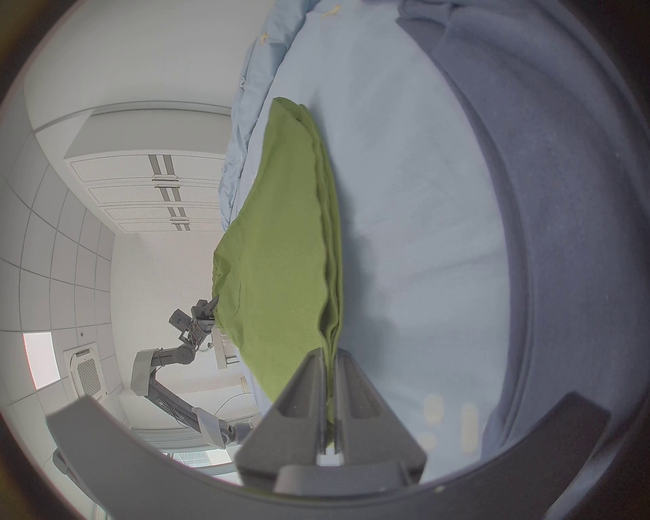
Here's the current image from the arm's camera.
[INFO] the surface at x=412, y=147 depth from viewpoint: 7 cm
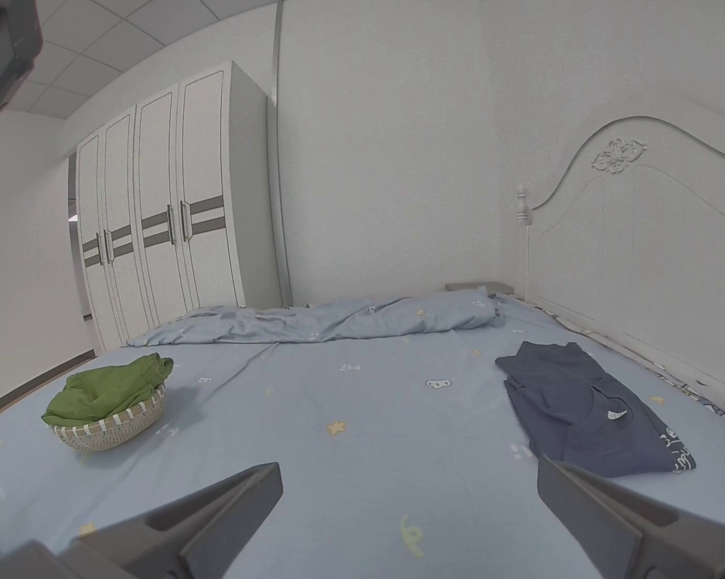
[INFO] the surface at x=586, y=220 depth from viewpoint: 72 cm
